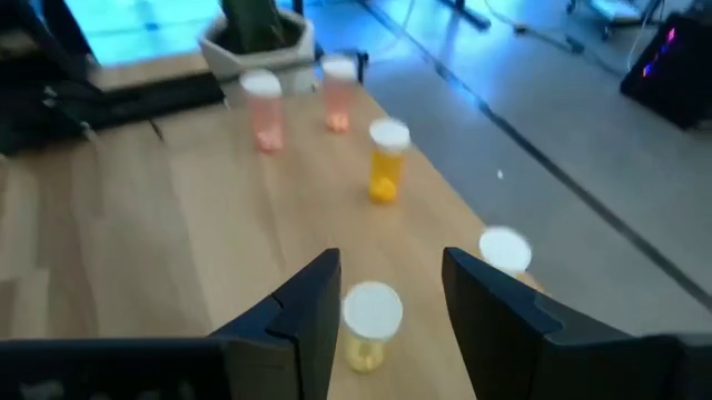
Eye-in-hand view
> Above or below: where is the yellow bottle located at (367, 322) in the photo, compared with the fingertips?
below
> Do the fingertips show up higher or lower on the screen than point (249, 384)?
higher
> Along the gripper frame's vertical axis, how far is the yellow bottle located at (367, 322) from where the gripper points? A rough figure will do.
0.05 m down
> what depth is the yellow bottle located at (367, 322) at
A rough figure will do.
0.15 m
